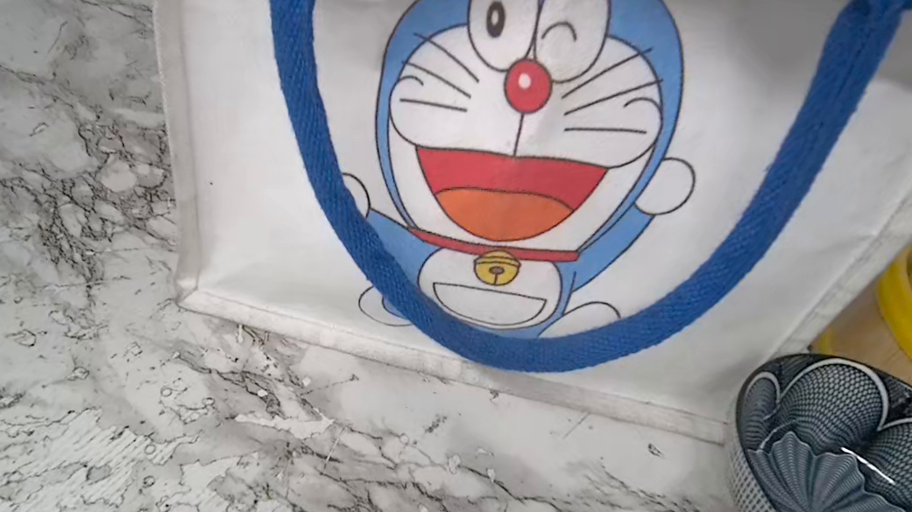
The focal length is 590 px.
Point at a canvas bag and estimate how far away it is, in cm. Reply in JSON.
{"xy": [579, 94], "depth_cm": 21.0}
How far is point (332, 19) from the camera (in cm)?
20.6
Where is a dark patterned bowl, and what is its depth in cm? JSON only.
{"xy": [883, 506], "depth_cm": 27.6}
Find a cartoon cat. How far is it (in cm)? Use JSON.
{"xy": [533, 61], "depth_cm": 20.4}
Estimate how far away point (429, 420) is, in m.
0.306
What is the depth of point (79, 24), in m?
0.520
